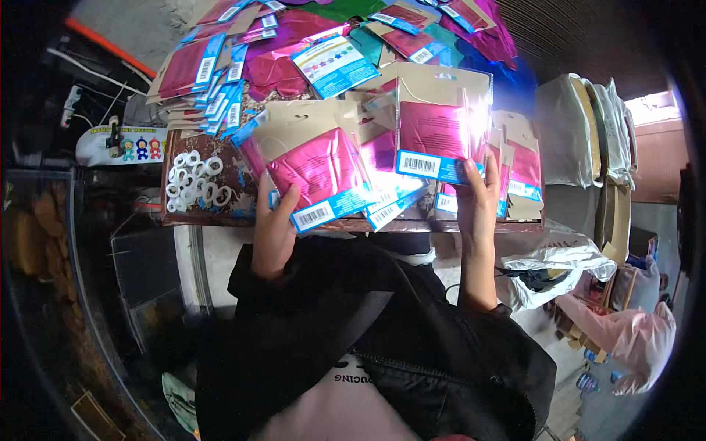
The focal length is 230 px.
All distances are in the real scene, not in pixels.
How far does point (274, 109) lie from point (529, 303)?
85.8cm

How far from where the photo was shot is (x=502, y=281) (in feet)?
2.12

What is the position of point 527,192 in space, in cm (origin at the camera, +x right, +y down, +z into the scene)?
(38.4, -5.8, 37.0)

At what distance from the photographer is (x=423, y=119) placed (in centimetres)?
24.3

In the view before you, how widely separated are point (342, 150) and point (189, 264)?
3.845 ft

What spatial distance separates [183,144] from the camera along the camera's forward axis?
1.262ft

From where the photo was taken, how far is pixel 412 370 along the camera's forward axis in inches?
6.34

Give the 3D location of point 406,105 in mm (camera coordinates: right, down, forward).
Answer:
(71, -139, 243)

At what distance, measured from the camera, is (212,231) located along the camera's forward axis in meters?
1.12

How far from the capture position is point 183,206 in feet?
1.26

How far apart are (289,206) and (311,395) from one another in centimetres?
21.4

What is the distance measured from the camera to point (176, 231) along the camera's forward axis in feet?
3.04

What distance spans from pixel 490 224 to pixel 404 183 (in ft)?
0.49

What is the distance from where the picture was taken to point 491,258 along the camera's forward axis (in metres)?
0.28

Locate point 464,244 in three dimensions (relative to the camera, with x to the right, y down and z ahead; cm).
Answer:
(17.1, 3.6, 30.1)

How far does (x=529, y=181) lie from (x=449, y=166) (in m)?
0.29

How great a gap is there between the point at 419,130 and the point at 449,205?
18.9 cm

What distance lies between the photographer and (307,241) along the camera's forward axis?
1.742ft
